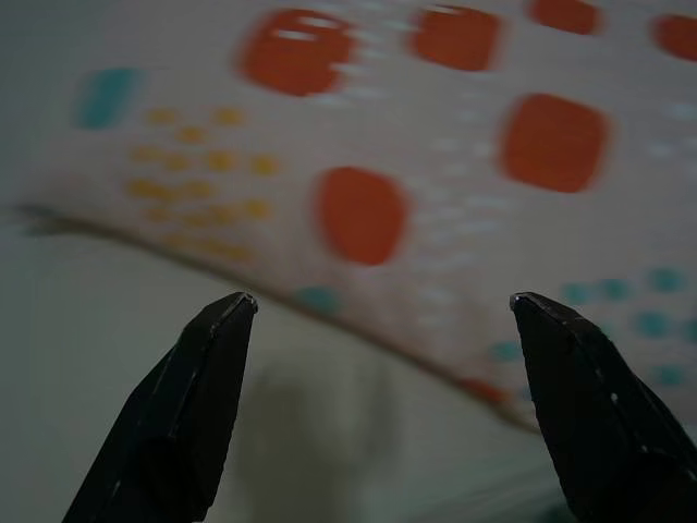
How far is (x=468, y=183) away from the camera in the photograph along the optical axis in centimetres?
25.8

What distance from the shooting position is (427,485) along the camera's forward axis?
29.2cm

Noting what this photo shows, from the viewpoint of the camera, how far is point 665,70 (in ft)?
0.886

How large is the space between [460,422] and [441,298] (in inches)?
3.91

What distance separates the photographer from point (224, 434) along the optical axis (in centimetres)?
8.9

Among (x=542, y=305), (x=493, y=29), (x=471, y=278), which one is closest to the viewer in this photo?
(x=542, y=305)

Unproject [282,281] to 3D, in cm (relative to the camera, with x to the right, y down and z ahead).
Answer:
(-4.3, 1.2, 28.7)

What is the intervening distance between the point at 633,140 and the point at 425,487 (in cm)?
24.6

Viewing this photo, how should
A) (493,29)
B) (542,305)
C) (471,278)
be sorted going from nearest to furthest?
1. (542,305)
2. (471,278)
3. (493,29)

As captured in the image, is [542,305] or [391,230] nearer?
[542,305]

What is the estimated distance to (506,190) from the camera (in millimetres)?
255

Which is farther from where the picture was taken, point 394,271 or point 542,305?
point 394,271

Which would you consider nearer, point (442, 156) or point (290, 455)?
point (442, 156)

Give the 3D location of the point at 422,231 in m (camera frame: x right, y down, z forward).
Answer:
(0.041, -0.018, 0.258)

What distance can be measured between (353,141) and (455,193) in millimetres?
67

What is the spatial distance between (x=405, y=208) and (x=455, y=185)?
0.032m

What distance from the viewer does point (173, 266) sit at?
14.66 inches

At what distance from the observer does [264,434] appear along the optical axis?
1.029ft

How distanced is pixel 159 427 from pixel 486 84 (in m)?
0.266

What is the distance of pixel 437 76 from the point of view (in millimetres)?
272

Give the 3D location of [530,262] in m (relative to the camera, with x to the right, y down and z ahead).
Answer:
(0.100, -0.001, 0.248)

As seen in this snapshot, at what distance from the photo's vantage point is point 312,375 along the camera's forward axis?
1.064 ft

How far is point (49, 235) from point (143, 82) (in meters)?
0.209
